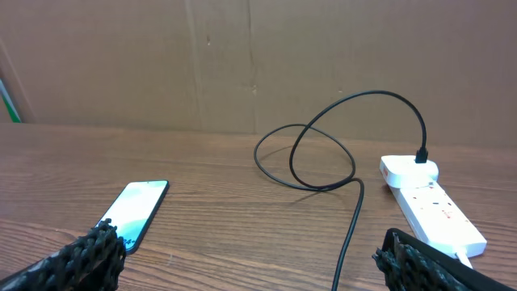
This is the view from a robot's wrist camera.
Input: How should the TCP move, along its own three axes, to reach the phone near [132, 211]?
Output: Left by 7.4 in; down by 7.2 in; forward by 9.5 in.
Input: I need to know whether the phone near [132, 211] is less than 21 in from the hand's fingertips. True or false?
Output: True.
